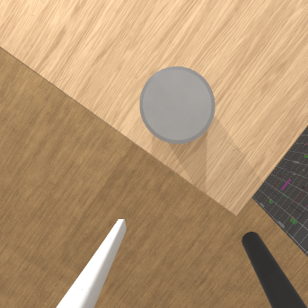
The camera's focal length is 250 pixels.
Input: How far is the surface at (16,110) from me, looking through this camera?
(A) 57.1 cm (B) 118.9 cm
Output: B
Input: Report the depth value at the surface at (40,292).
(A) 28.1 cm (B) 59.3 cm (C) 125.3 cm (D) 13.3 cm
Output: C
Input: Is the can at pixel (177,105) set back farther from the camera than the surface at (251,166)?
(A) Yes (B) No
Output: B
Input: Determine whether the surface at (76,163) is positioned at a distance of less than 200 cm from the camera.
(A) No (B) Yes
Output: B
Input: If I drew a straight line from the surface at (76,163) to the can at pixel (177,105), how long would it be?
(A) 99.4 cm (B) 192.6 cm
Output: A
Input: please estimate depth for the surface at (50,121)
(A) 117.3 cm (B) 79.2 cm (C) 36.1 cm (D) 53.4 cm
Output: A
